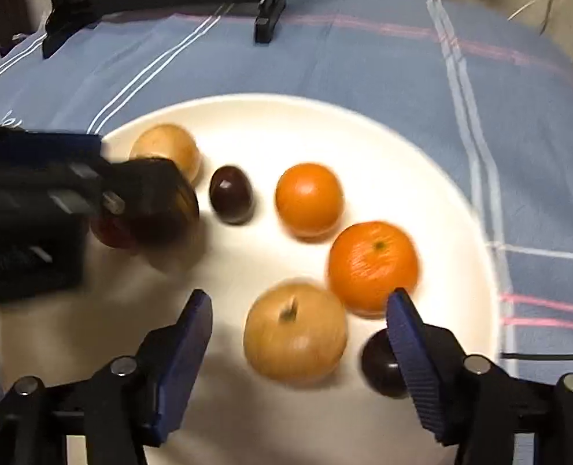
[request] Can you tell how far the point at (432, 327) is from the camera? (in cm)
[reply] Approximately 9.3 centimeters.
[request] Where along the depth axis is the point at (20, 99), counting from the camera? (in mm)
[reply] I'd say 312 millimeters.
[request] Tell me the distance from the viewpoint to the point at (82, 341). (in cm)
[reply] Approximately 15.8 centimeters.
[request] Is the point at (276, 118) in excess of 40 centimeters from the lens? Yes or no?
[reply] No.
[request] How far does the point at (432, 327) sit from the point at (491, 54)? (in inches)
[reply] That's roughly 15.1 inches.
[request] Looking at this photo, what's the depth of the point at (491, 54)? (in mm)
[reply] Roughly 326 millimeters.
